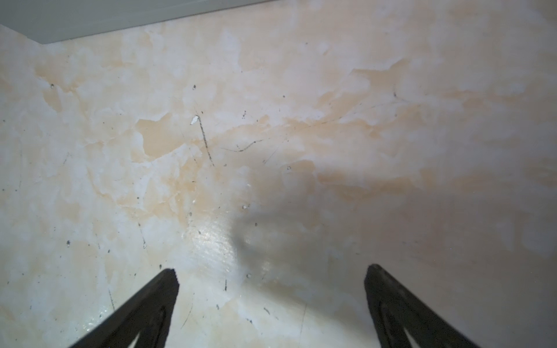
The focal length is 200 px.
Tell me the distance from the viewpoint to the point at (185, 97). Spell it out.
fourteen centimetres
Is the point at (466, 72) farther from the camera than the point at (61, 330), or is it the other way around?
the point at (61, 330)
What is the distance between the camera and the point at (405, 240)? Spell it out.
ten centimetres
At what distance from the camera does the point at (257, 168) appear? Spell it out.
twelve centimetres
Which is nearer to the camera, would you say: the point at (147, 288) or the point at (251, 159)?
the point at (147, 288)
